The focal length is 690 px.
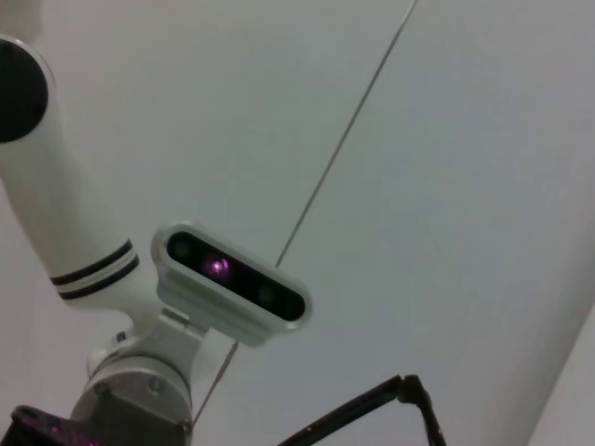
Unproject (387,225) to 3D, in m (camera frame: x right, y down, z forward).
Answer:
(0.102, 0.003, 0.777)

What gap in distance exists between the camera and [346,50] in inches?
28.62

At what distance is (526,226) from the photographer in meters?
0.790

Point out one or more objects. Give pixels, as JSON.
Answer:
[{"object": "glasses", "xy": [323, 434]}]

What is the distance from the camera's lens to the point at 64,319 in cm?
76.1

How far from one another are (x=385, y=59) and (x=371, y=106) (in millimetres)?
50

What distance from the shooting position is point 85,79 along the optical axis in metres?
0.707

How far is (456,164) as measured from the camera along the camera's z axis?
30.03 inches

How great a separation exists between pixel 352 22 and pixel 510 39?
0.172 metres

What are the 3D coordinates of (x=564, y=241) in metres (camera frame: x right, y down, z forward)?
(0.309, 0.022, 0.798)

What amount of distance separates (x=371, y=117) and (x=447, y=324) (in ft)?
0.847

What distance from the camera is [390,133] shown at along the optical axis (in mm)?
749

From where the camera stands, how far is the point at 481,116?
0.756m

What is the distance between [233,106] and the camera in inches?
28.53

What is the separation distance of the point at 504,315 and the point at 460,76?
0.282 m
